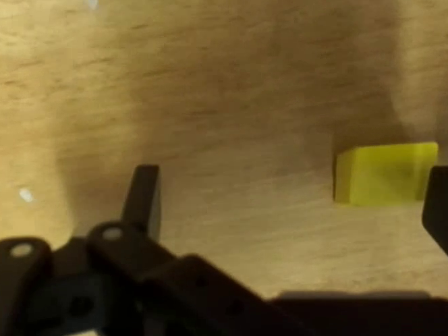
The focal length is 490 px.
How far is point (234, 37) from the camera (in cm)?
15.9
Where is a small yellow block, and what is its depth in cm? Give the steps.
Location: (382, 172)
Edge pixels: (335, 178), (428, 172)
Size in the image = √((428 - 335)² + (178 - 172)²) = 93 px
Actual size ≈ 2.9 cm
Depth = focal length · actual size / size in the image = 490 · 2.9 / 93 = 15.3 cm
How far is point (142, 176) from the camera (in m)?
0.144
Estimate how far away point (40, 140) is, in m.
0.169
